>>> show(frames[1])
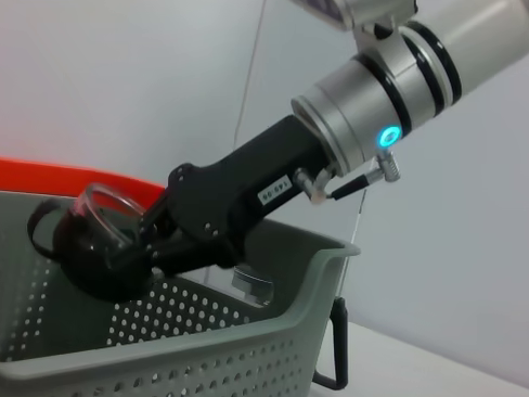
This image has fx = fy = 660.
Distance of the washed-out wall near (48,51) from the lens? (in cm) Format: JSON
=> {"answer_cm": 50.7}
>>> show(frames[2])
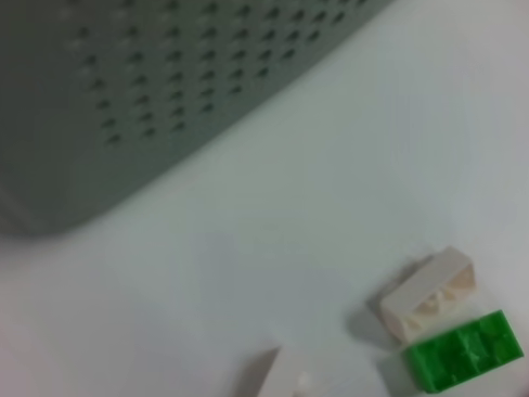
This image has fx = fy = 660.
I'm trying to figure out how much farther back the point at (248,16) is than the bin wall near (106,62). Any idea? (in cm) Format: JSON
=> {"answer_cm": 3.0}
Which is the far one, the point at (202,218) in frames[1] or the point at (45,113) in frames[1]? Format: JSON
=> {"answer": "point at (45,113) in frames[1]"}
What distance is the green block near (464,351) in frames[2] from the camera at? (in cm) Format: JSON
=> {"answer_cm": 21.5}
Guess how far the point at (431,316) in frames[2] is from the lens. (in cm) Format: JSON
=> {"answer_cm": 22.1}
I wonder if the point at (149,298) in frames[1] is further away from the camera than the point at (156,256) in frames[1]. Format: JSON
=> {"answer": true}
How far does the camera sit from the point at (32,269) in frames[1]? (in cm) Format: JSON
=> {"answer_cm": 50.6}
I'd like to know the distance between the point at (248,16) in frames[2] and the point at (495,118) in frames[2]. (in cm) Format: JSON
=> {"answer_cm": 12.7}
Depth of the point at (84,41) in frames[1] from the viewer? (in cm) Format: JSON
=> {"answer_cm": 53.0}
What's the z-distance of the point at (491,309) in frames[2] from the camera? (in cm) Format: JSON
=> {"answer_cm": 23.1}
